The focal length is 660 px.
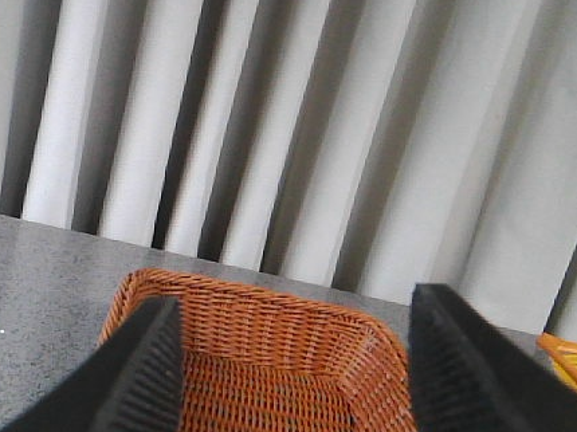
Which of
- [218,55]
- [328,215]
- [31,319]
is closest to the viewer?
[31,319]

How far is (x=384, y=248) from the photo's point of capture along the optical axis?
2.684ft

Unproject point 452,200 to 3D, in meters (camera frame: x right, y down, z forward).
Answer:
(0.196, -0.018, 0.785)

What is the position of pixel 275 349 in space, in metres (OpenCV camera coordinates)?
(-0.011, 0.115, 0.584)

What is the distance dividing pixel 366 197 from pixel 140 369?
0.718 m

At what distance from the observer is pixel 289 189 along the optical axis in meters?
0.792

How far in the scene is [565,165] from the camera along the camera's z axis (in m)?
0.766

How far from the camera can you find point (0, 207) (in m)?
0.764

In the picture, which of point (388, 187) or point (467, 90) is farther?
point (388, 187)

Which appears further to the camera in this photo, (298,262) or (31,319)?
(298,262)

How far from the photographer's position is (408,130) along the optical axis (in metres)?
0.780

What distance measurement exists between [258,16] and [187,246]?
0.907 feet

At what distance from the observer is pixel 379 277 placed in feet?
2.718

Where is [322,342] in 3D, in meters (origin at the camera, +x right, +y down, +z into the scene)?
(0.030, 0.111, 0.589)

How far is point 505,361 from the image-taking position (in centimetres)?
8.7

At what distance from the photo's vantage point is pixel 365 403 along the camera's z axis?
539mm

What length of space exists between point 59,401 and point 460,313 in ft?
0.188

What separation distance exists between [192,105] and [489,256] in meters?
0.405

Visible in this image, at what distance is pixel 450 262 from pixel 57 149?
19.16 inches

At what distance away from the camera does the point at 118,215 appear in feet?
2.504

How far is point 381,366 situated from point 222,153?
1.066 ft

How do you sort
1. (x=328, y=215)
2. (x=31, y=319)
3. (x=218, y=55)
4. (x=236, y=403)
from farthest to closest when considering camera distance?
1. (x=328, y=215)
2. (x=218, y=55)
3. (x=31, y=319)
4. (x=236, y=403)
